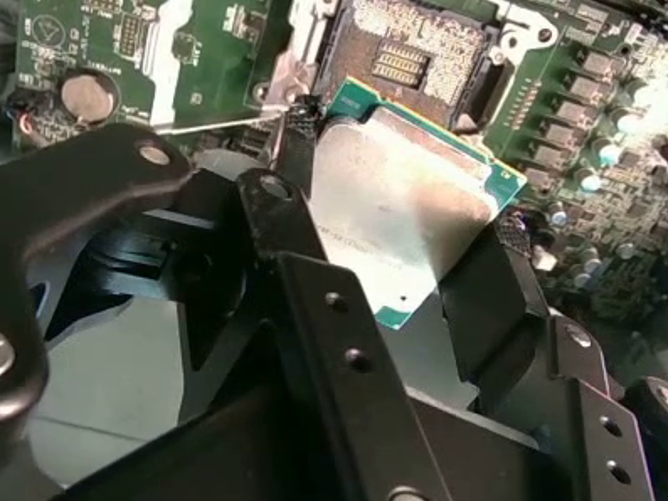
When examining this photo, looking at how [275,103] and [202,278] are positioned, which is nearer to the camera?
[202,278]

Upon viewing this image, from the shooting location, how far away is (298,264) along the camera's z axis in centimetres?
9.3

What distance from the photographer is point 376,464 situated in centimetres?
6.7

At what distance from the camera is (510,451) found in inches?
3.52

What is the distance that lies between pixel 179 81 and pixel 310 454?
0.218 meters

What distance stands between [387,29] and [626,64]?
0.308ft

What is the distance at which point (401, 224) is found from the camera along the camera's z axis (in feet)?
0.474

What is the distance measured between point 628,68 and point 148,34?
0.185 m

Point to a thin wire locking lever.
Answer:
[214, 123]

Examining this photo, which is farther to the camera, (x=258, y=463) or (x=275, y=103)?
(x=275, y=103)

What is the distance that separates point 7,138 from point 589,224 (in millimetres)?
260

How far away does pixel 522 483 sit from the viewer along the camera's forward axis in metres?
0.085

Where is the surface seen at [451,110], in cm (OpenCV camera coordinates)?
(4.7, -5.6, 26.2)

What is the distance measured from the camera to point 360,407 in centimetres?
7.3

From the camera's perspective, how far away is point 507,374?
120 mm

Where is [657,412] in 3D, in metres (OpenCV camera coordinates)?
(0.052, 0.026, 0.106)

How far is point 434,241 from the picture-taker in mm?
147

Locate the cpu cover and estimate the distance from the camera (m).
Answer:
[170,52], 0.256 m
